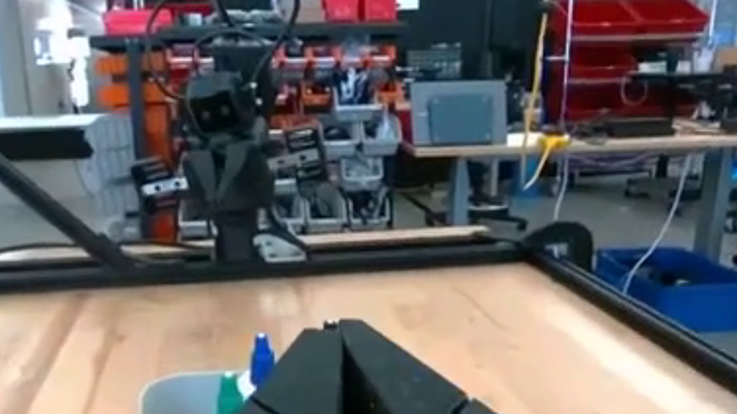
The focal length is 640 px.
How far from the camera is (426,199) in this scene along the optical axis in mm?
3732

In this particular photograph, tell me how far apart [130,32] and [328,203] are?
103.0 centimetres

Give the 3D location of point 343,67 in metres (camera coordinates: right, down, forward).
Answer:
(-0.093, -0.485, 2.259)

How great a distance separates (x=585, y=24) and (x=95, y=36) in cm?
295.3

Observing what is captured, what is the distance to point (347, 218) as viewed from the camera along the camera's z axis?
2338mm

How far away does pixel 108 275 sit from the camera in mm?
709

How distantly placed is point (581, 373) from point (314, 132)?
30.5cm

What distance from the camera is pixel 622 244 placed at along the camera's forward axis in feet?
10.876

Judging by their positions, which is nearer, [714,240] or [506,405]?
[506,405]

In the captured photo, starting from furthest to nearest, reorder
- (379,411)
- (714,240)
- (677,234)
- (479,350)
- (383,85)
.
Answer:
(677,234), (714,240), (383,85), (479,350), (379,411)

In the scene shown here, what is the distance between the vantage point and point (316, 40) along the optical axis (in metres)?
2.275

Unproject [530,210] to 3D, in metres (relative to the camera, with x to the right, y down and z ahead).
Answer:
(0.898, 0.028, 3.770)

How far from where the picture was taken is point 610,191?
4.444 m

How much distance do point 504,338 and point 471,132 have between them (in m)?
1.854

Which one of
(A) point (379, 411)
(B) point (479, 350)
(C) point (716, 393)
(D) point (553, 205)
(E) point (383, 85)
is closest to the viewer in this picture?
(A) point (379, 411)

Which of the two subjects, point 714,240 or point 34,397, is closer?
point 34,397

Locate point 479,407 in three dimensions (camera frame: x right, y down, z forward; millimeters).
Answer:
(12, 23, 74)

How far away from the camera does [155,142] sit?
8.011 ft

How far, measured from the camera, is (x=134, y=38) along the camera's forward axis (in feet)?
7.774

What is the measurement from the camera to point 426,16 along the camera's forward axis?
178.52 inches

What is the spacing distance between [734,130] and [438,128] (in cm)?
134.3

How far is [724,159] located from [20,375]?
305.7 centimetres

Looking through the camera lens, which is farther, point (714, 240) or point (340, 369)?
point (714, 240)
